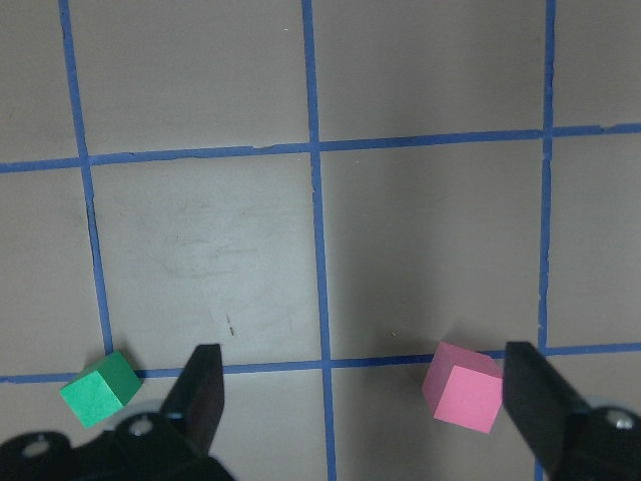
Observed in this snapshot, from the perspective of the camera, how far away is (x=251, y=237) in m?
0.493

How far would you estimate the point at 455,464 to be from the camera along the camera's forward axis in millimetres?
535

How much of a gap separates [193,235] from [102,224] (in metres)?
0.096

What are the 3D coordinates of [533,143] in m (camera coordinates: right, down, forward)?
(0.209, -0.097, 0.478)

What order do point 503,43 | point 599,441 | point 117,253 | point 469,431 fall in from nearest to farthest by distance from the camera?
point 599,441
point 503,43
point 117,253
point 469,431

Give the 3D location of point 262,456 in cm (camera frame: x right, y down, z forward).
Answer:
(-7.5, 24.8, 53.4)

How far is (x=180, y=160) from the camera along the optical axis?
480 mm

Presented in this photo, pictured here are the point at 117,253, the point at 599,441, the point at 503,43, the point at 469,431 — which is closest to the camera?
the point at 599,441

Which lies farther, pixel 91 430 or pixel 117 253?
pixel 91 430

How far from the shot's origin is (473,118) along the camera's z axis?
47.3 centimetres

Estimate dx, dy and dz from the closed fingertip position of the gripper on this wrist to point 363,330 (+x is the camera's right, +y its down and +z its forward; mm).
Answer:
(26, 60, 350)

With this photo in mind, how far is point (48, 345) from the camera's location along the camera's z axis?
1.680ft

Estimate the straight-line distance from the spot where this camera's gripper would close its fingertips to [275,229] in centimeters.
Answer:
34.2

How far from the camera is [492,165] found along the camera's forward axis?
48.1 centimetres

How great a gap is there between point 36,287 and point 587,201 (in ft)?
1.937

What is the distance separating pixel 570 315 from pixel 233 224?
1.228 feet

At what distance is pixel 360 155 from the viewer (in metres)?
0.479

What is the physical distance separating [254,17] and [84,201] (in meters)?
0.256

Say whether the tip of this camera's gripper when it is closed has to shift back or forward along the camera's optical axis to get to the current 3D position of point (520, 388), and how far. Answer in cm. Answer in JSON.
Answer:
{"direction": "back", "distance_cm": 2.8}

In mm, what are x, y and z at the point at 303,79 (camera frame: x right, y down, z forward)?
(-25, -159, 467)

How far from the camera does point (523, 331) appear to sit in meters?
0.510

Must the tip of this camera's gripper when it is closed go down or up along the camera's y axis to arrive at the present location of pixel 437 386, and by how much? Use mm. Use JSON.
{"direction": "down", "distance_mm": 112}

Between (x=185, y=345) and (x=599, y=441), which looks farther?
(x=185, y=345)

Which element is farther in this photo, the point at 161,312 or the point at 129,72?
the point at 161,312

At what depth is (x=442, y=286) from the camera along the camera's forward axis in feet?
1.645

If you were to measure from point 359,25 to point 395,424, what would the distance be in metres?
0.426

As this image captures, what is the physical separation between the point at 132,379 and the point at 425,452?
33.6 cm
